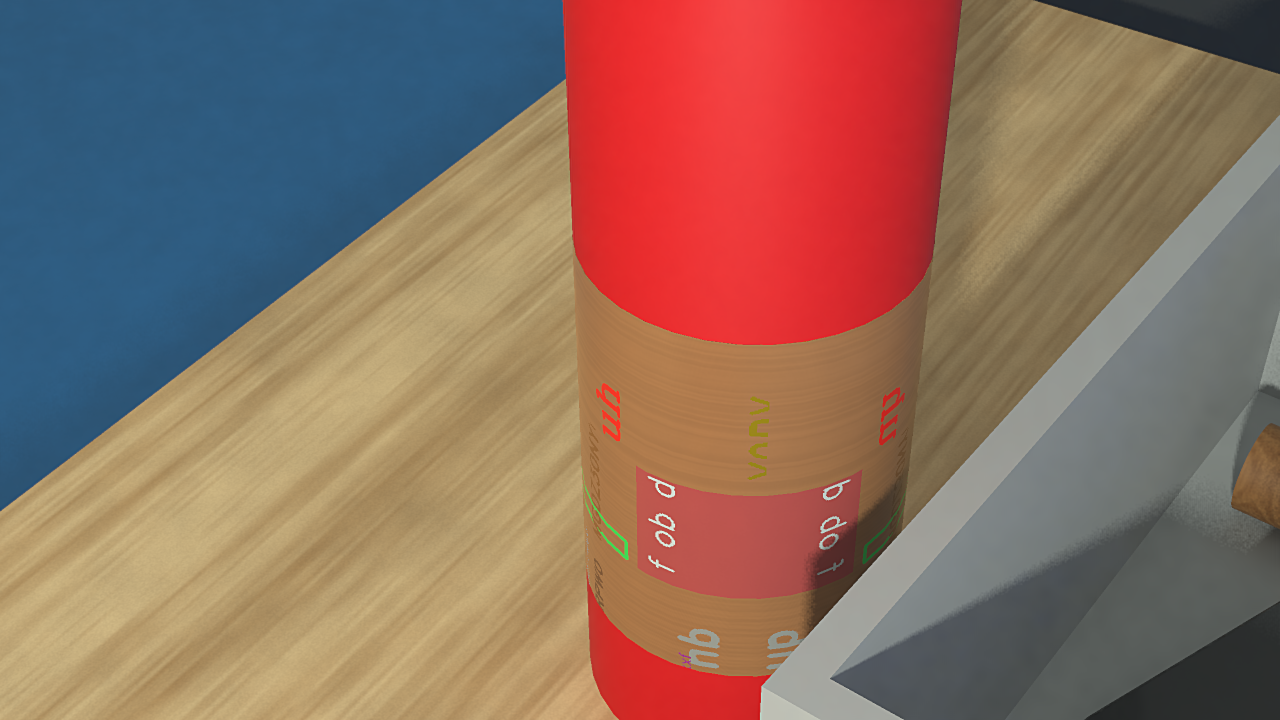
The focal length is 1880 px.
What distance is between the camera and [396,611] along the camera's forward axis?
57.1 centimetres

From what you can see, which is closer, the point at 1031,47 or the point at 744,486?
the point at 744,486

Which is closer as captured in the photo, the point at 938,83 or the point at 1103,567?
the point at 938,83

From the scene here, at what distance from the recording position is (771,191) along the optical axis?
0.40 meters

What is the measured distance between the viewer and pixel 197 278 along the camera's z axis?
177.8 cm

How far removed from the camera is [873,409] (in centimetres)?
45.1

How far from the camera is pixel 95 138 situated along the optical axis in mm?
1961

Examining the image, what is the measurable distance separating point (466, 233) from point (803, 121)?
346mm

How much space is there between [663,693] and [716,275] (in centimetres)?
14.9

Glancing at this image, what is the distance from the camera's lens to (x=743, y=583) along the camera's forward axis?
476mm

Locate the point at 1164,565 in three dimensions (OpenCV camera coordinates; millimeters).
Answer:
(162, 63, 578)

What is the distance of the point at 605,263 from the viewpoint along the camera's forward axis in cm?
43.2

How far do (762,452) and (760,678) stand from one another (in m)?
0.08

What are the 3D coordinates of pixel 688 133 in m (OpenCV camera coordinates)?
(0.010, -0.047, 0.391)

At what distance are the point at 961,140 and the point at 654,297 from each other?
36.8 cm

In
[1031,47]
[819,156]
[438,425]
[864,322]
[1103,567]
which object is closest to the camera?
[819,156]

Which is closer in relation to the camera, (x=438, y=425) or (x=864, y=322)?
(x=864, y=322)

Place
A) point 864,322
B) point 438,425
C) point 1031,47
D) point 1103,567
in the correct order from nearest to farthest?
point 864,322 → point 1103,567 → point 438,425 → point 1031,47

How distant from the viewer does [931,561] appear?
0.42 metres

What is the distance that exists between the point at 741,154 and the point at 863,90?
28mm

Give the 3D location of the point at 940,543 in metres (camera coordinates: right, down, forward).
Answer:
(0.068, 0.042, 0.425)

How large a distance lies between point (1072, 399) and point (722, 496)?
0.09 metres

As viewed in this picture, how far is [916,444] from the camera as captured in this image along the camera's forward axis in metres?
0.62
